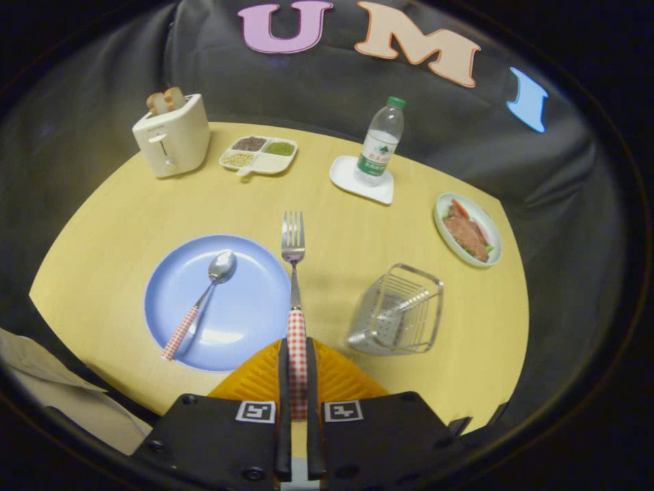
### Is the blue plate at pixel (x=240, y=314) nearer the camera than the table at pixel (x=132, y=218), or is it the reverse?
The blue plate

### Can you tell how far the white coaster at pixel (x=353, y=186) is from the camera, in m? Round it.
Approximately 0.44 m

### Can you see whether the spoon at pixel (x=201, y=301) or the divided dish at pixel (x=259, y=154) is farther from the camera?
The divided dish

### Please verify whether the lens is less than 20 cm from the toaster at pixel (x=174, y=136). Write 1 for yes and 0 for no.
0

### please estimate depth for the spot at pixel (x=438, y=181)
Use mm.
Approximately 529 mm

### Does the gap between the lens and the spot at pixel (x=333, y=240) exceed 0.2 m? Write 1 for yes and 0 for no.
1

